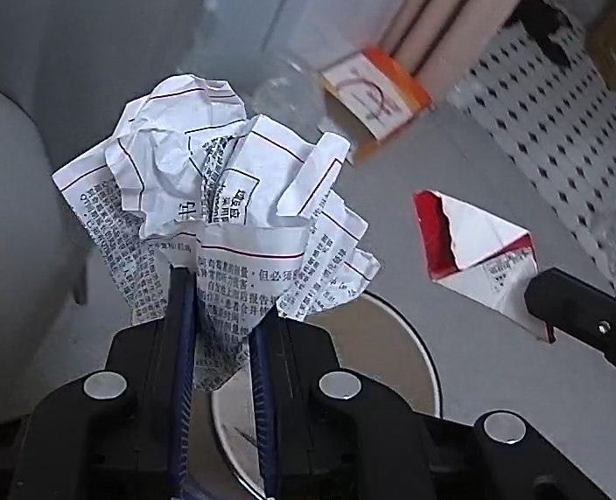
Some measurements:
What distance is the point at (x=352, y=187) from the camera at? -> 1.179 meters
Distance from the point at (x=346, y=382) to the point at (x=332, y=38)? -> 1.090 meters
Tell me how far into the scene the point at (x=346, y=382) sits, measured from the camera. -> 0.086 meters
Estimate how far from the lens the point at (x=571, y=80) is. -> 1.937 meters
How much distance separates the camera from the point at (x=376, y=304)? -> 0.555 meters
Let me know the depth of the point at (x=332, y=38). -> 1.071 meters
